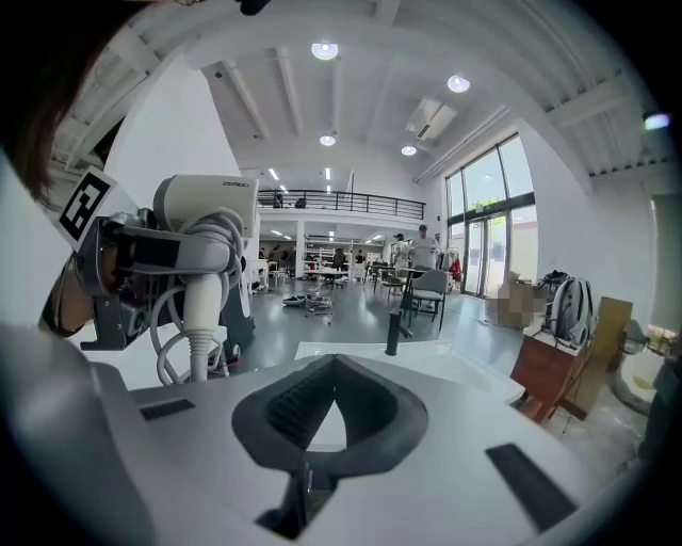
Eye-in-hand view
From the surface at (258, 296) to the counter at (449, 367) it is 3192 mm.
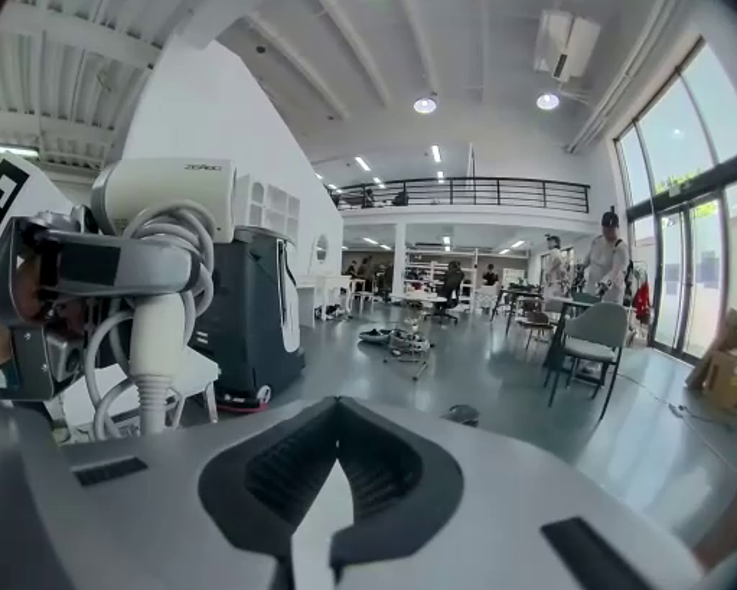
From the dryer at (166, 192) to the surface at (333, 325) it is 3125 mm.
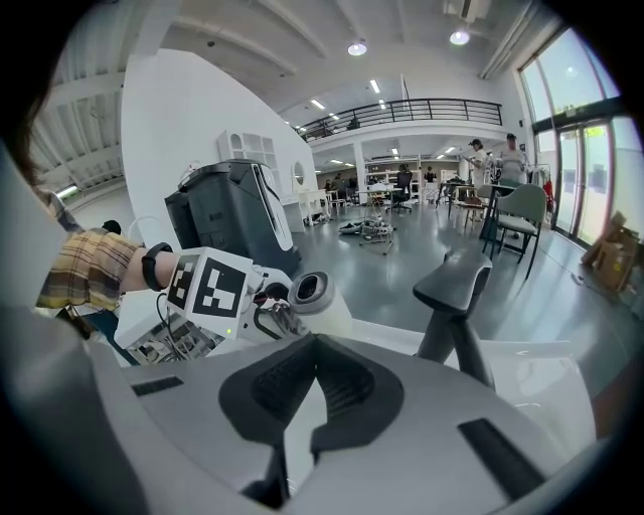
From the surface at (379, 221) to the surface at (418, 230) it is 658 mm.
